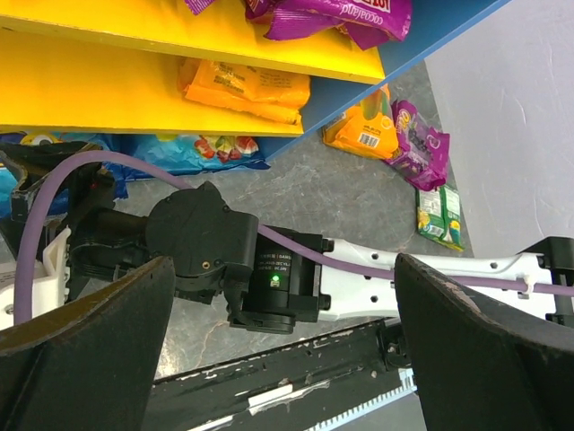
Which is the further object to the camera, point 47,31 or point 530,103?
point 530,103

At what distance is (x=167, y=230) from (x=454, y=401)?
0.596ft

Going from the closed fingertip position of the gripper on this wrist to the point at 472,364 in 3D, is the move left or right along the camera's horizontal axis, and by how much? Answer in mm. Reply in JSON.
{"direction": "right", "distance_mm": 43}

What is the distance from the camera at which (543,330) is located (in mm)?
78

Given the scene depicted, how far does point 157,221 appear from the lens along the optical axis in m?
0.234

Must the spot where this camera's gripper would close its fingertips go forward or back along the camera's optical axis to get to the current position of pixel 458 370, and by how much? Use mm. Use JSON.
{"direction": "back", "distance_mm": 55}

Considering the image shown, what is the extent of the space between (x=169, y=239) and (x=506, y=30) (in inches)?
36.63

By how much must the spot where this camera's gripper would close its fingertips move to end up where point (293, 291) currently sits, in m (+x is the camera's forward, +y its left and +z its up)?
(0.148, -0.007, -0.039)

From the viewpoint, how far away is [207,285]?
254 mm

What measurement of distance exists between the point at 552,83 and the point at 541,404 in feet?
3.016

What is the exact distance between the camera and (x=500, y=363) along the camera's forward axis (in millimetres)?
75

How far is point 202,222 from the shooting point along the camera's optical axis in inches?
9.35

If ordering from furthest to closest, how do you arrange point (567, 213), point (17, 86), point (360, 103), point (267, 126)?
point (567, 213), point (360, 103), point (267, 126), point (17, 86)

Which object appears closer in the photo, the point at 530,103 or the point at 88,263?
the point at 88,263

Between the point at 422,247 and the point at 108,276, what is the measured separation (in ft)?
2.102

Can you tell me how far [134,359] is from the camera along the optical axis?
0.361 ft

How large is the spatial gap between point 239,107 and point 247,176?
19.6 cm

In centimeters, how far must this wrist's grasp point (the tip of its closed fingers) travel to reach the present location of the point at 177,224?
10.8

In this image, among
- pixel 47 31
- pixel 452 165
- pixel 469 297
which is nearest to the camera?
pixel 469 297

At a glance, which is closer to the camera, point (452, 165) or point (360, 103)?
point (360, 103)

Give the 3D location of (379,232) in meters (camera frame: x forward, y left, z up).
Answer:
(0.722, -0.172, -0.031)

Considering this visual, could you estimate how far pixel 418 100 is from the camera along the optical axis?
2.991 feet

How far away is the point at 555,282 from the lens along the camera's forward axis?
0.304 meters

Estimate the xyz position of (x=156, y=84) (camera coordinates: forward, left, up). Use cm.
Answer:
(37.5, 12.7, 12.7)

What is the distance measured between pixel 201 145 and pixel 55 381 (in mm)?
451

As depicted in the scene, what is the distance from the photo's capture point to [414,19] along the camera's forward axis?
13.24 inches

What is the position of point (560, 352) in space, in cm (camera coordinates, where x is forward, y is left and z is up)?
(6.0, -4.3, -2.2)
